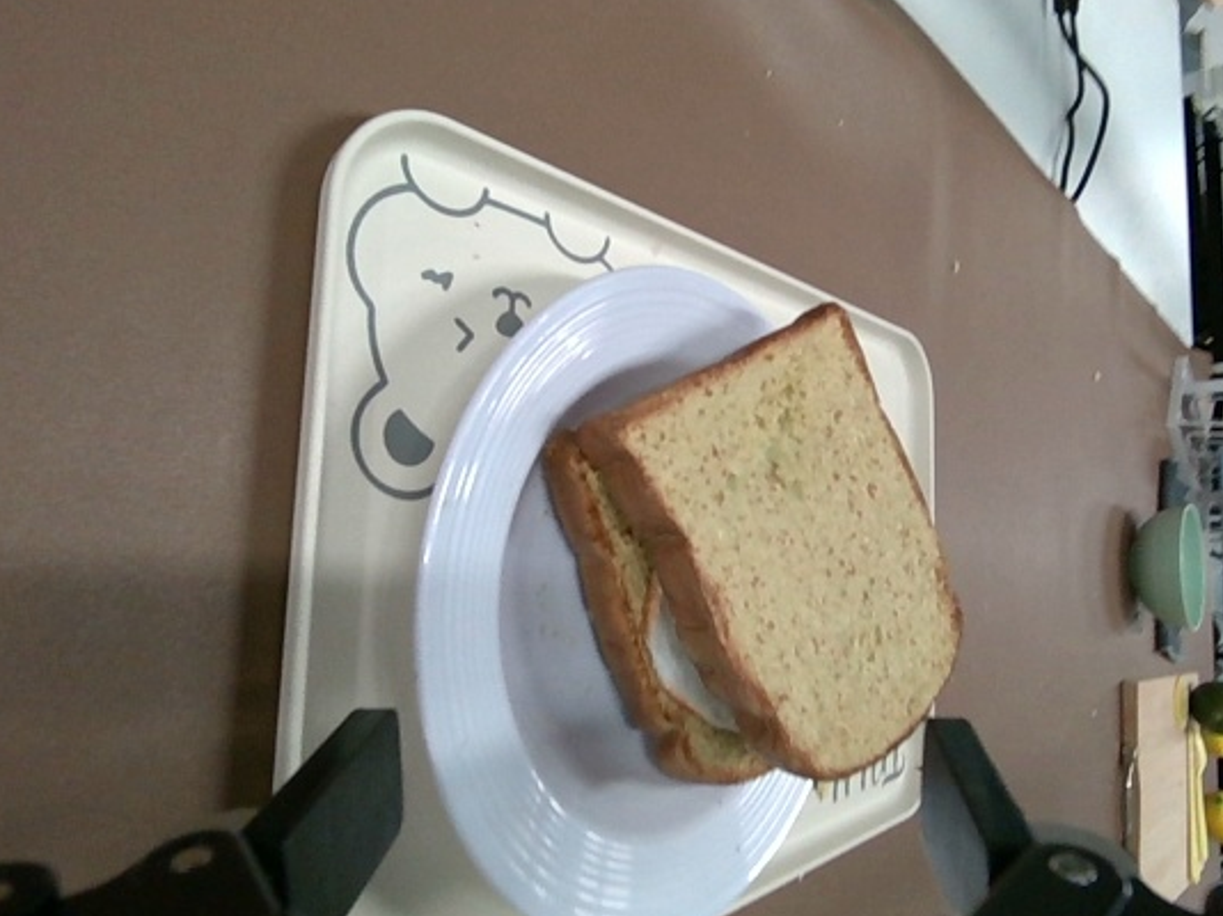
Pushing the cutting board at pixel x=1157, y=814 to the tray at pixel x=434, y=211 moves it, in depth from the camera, closer
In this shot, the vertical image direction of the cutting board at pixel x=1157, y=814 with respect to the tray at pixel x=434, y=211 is down.
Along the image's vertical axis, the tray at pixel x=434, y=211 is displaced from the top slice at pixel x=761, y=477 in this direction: up.
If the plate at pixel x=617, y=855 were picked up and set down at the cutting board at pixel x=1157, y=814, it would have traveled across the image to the right.
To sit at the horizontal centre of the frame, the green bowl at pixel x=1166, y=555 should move left.
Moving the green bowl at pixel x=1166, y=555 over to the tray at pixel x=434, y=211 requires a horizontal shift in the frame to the left.
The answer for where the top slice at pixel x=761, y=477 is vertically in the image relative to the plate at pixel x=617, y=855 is up.
